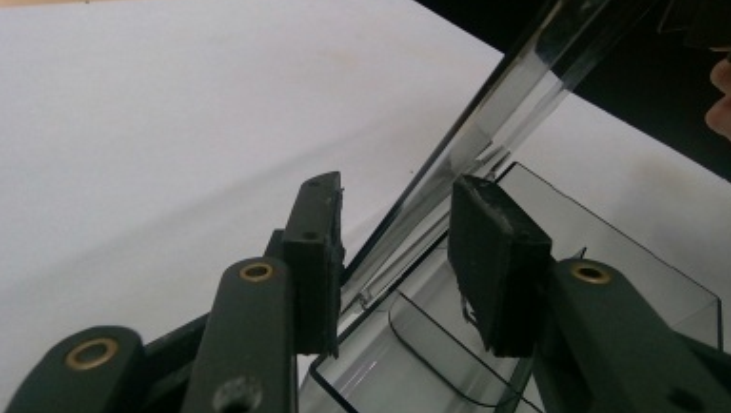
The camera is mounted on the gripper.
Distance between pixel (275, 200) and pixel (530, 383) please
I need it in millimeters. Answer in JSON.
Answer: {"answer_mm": 155}
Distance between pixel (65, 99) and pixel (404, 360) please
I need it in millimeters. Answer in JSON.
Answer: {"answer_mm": 234}
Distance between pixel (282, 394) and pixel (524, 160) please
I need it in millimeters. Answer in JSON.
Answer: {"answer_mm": 336}
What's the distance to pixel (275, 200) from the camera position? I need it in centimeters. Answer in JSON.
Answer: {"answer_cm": 22.6}
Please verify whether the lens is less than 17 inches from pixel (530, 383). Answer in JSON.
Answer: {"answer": true}
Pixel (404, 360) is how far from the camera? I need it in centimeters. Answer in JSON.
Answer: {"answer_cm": 18.2}
